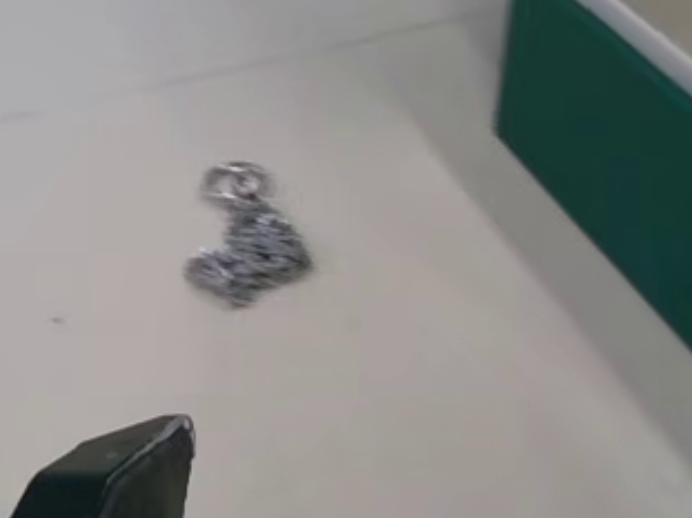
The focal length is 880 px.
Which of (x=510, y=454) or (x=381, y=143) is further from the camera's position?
(x=381, y=143)

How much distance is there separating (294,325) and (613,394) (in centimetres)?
8.5

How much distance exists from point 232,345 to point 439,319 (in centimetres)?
5.6

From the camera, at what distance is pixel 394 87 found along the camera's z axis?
0.314m

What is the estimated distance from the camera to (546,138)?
25.8 centimetres

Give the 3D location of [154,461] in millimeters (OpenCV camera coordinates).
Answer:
(-19, 20, 85)

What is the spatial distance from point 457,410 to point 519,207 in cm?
7.9

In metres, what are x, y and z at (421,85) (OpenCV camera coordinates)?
(0.027, -0.060, 0.314)

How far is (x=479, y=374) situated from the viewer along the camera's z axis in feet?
0.734

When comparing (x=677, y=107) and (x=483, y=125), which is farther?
(x=483, y=125)

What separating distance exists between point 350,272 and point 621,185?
7.8cm

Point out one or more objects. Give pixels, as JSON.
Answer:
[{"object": "loose chain", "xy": [245, 252]}]

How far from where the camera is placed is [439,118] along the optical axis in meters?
0.302

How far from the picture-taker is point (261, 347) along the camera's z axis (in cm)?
23.4

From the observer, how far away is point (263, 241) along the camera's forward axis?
25.5cm

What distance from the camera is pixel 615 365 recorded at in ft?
0.737

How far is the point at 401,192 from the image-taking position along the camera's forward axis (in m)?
0.277
